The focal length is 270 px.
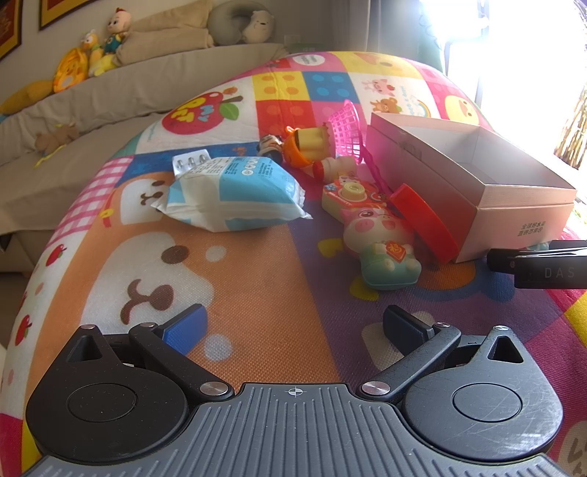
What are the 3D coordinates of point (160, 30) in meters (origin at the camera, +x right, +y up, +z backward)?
(-0.625, 0.989, -0.881)

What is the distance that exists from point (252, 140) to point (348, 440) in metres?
0.42

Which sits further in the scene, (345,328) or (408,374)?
(345,328)

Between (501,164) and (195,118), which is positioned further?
(195,118)

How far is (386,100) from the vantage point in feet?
1.59

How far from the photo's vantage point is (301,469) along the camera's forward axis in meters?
0.04

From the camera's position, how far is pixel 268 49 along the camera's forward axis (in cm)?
97.7

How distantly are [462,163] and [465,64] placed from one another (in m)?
3.01

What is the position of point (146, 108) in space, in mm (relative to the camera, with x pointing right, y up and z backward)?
(-668, 604, -1004)

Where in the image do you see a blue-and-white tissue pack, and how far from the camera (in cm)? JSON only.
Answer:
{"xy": [234, 194], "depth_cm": 19.7}

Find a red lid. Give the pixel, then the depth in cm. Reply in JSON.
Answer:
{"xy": [425, 224], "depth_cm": 17.2}

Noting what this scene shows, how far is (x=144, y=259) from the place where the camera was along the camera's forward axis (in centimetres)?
19.3

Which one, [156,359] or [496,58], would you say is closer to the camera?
[156,359]

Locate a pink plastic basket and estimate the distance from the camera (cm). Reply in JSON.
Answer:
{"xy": [347, 128], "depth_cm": 29.1}

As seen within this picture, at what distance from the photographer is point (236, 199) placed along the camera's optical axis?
19.8 cm

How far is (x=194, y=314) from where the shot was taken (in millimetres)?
125

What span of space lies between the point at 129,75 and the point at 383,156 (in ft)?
4.11

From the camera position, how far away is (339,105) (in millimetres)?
460

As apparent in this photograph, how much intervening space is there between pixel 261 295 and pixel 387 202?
125mm

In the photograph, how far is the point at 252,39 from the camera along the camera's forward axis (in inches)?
38.79
